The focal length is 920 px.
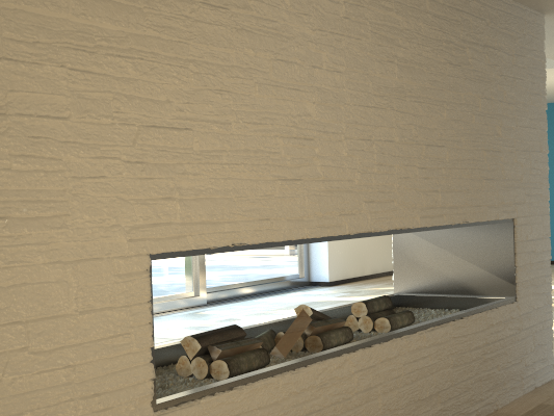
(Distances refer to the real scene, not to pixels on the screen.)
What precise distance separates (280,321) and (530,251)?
1465mm

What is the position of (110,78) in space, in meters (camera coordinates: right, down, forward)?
(-0.41, -0.32, 2.29)

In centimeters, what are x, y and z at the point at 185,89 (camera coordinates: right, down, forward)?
(-25, -32, 252)

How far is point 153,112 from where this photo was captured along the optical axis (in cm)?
241

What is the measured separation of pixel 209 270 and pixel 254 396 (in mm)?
6513

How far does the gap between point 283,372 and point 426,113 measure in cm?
135

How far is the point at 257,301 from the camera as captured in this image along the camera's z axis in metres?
9.24

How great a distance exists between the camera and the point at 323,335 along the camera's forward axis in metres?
3.53

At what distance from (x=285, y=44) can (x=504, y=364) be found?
2.18 m

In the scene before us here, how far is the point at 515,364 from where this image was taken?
446 cm

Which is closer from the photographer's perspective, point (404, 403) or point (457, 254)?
point (404, 403)

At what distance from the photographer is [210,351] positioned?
3111mm

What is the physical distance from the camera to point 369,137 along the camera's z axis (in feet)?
10.9

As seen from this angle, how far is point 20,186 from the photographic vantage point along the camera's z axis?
206 centimetres

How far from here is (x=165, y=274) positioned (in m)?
8.57

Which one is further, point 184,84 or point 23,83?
point 184,84

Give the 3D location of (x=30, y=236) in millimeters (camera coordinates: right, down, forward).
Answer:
(-548, 64, 2078)

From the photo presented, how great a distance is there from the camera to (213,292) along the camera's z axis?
9198mm

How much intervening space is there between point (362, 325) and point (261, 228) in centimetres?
137

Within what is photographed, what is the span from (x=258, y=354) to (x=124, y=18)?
134cm

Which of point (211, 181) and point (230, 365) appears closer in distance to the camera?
point (211, 181)

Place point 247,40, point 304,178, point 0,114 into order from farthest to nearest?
point 304,178
point 247,40
point 0,114

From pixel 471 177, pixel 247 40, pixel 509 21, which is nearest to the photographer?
pixel 247 40
